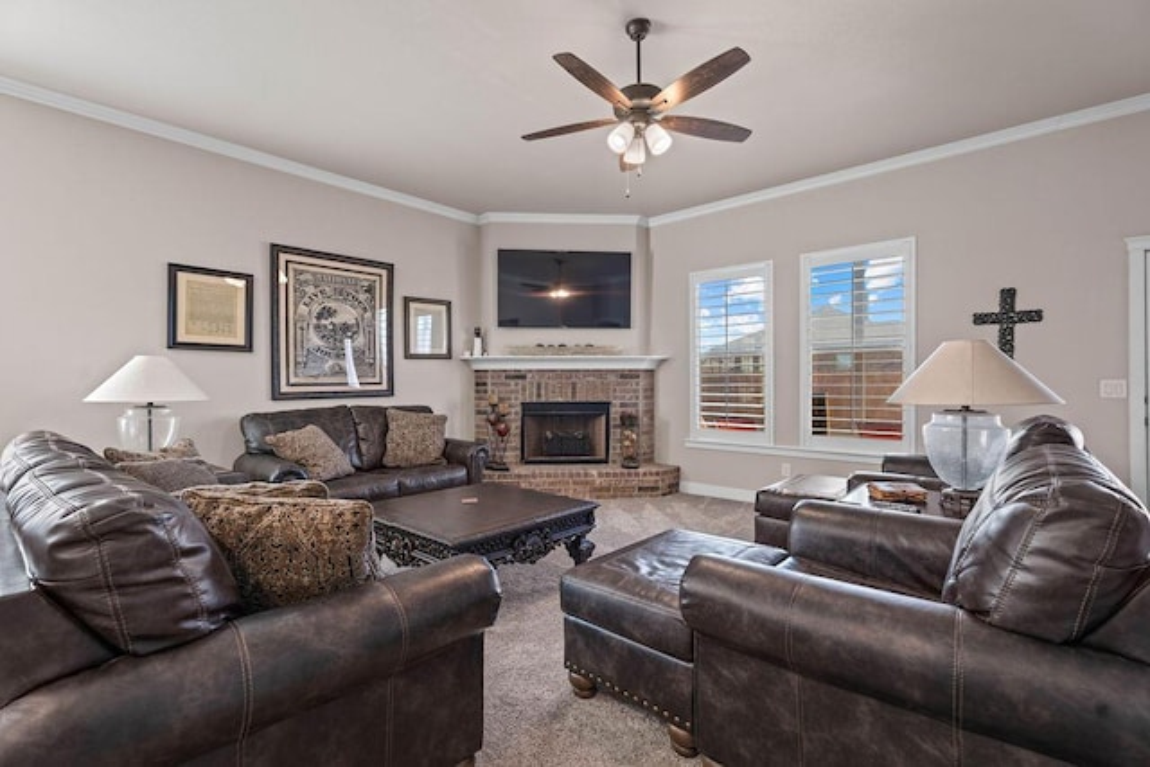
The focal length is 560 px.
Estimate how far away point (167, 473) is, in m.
2.107
